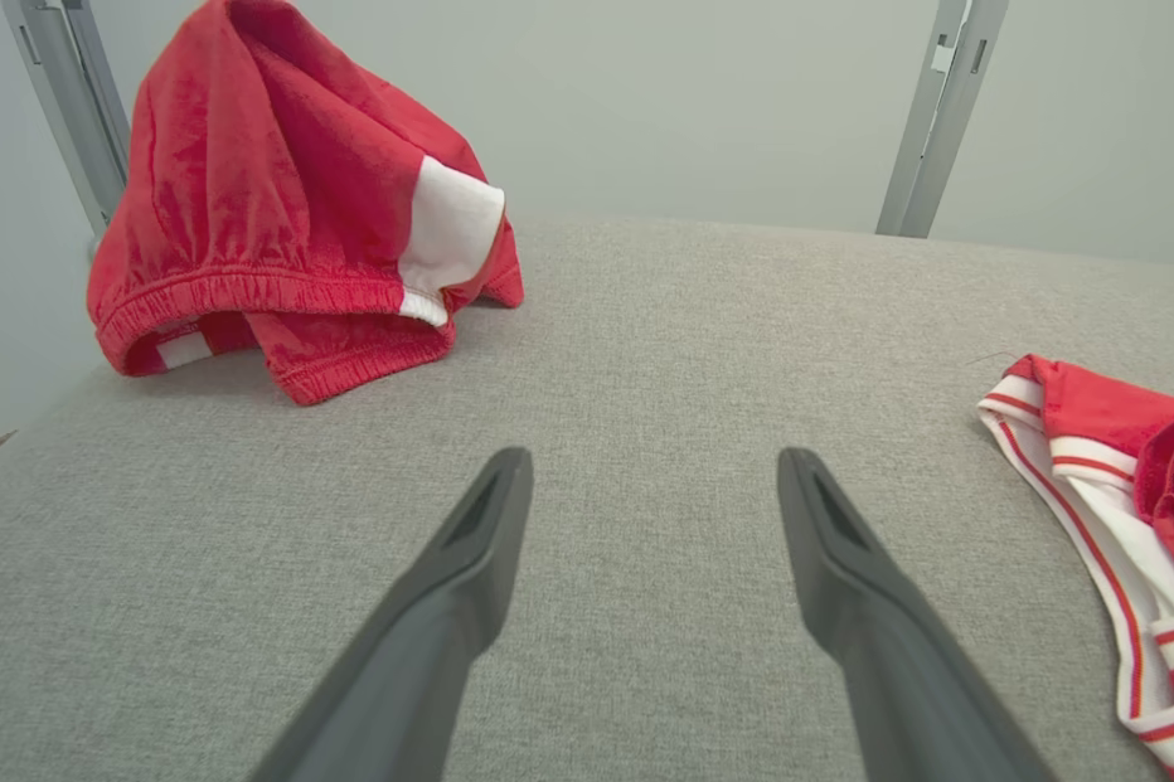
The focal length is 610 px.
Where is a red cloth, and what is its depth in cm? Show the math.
Pixel: (307, 234)
Edges: (288, 392), (345, 55)
Size in the image = √((345 - 288)² + (392 - 55)²) = 342 px
Real size ≈ 14.1 cm
Depth = focal length × real size / size in the image = 610 × 14.1 / 342 = 25.1 cm
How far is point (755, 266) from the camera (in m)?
0.411
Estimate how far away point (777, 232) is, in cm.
47.7
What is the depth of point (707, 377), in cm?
30.3
